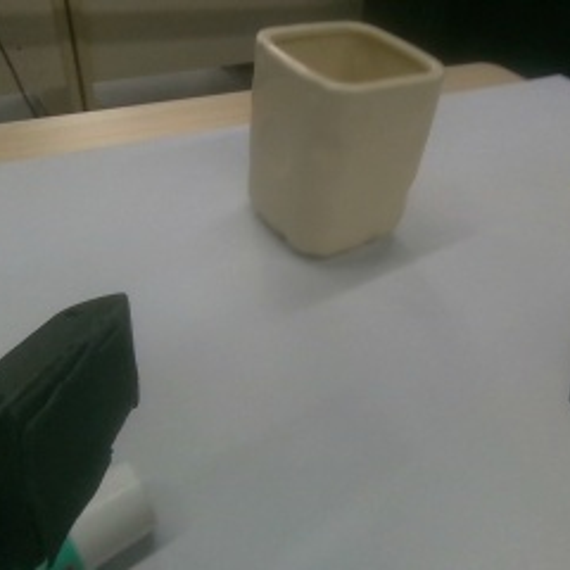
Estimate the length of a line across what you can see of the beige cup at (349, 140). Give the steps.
Physical span ≈ 9.7 cm
Edge pixels: (249, 135), (425, 144)
Span in pixels = √((425 − 249)² + (144 − 135)²) = 176 px
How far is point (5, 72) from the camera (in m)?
1.268
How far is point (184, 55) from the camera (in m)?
1.518
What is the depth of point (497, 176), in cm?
41.3
